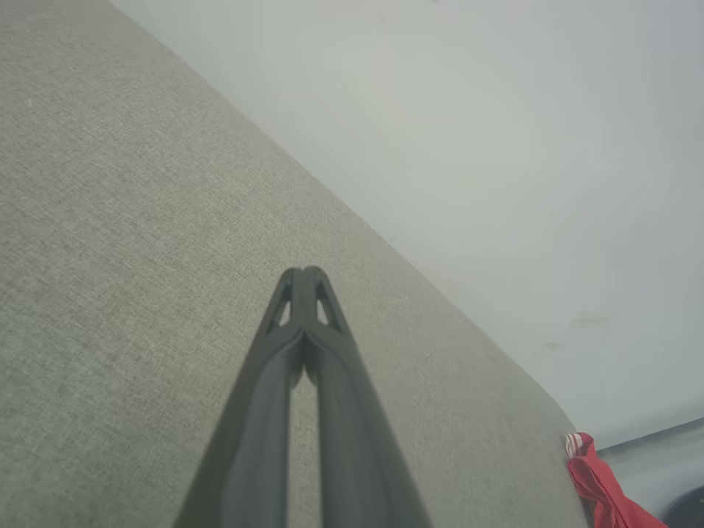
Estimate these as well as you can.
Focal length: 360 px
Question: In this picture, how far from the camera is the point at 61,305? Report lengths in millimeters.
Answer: about 155 mm

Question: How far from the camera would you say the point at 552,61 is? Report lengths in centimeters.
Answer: about 55.3 cm

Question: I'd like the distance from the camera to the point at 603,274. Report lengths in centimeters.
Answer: about 77.0 cm

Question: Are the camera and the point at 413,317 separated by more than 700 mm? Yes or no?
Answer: no

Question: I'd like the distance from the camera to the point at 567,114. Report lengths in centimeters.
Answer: about 59.6 cm

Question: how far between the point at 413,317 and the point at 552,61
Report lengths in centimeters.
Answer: about 46.5 cm

